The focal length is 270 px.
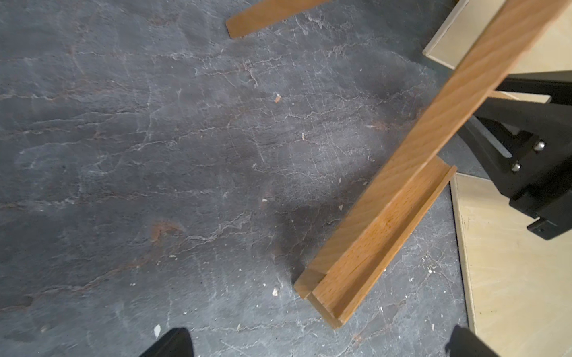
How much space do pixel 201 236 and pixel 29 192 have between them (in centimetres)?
9.2

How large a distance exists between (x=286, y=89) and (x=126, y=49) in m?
0.121

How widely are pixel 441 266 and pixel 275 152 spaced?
227mm

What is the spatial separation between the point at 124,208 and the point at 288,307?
0.129m

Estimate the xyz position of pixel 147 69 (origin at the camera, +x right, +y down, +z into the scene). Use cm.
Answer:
(-9.6, -7.1, 20.7)

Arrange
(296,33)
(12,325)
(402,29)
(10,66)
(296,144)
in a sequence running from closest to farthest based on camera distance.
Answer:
(12,325) → (10,66) → (296,144) → (296,33) → (402,29)

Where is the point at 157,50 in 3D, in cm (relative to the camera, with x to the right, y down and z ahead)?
(-9.1, -8.6, 21.3)

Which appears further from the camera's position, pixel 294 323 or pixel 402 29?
pixel 402 29

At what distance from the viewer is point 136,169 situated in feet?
0.618

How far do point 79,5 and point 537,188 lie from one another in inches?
12.45

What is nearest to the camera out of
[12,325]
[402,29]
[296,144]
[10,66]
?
[12,325]

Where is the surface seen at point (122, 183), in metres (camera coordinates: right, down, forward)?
(-0.101, 0.004, 0.183)

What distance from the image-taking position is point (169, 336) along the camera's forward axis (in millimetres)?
88

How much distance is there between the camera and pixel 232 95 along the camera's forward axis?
9.02 inches

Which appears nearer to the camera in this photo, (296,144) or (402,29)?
(296,144)

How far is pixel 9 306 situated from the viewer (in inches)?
5.93

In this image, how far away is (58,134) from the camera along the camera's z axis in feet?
0.581

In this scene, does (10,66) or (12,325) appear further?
(10,66)

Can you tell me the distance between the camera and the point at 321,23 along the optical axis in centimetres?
29.0

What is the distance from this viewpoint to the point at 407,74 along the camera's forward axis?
1.108 feet

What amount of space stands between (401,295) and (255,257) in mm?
156

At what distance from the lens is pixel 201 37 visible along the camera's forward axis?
229mm

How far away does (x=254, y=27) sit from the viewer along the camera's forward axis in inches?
8.64
